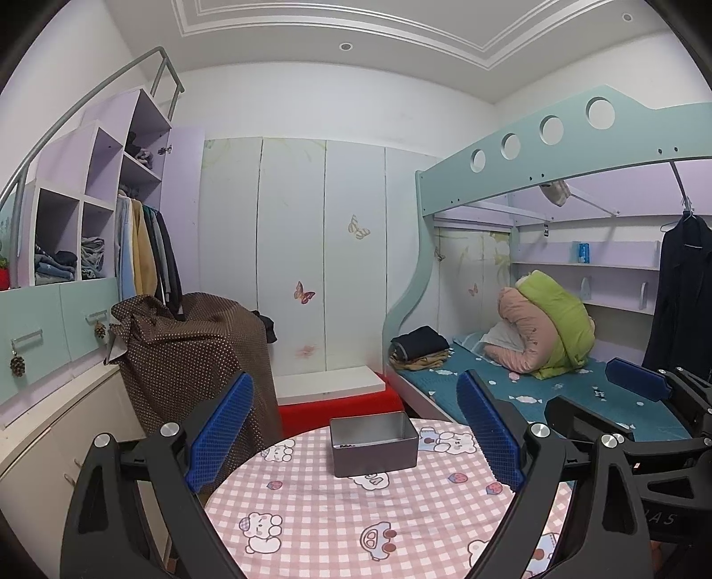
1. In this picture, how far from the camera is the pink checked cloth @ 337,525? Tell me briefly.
Maybe 29 cm.
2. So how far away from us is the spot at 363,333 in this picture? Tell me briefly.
Maybe 178 cm.
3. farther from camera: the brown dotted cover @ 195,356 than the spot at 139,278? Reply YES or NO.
NO
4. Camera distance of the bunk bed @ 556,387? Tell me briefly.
Maybe 110 cm.
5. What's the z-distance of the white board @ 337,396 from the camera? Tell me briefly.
The camera is 143 cm from the white board @ 337,396.
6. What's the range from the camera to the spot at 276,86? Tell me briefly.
Maybe 143 cm.
